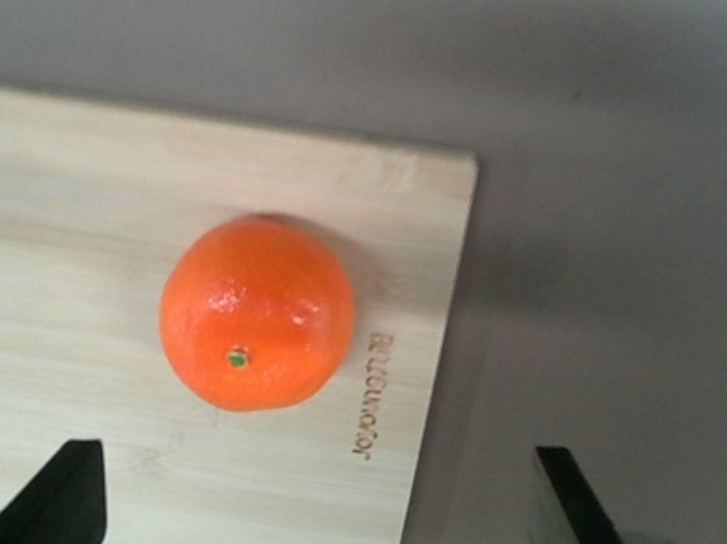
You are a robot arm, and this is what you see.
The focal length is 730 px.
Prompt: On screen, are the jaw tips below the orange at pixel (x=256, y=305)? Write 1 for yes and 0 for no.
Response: 1

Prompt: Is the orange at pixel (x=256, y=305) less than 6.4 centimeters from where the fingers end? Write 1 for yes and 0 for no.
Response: 0

